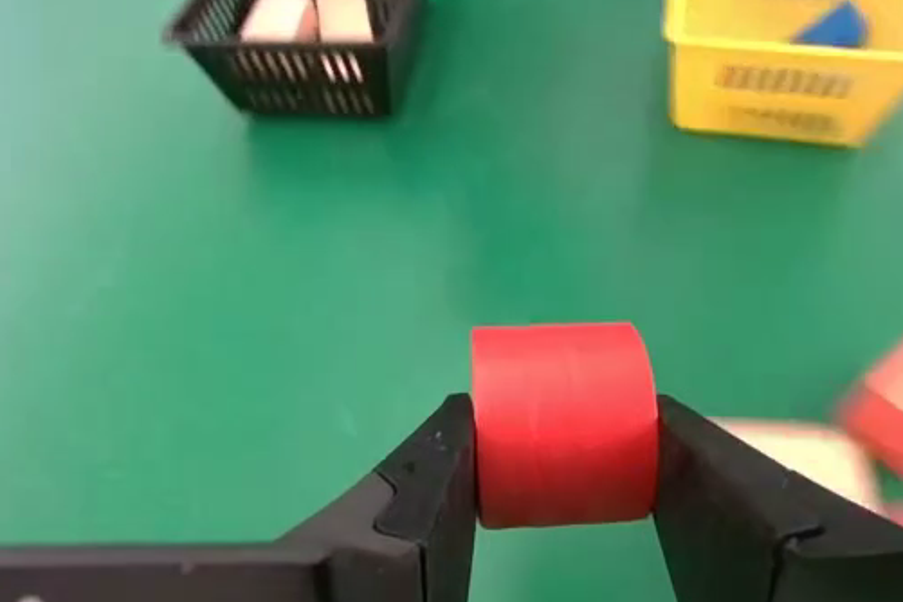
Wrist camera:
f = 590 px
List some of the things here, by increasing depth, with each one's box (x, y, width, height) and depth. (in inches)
- beige wooden block: [716, 418, 167, 96], 7.0 in
- blue block: [793, 0, 74, 49], 11.6 in

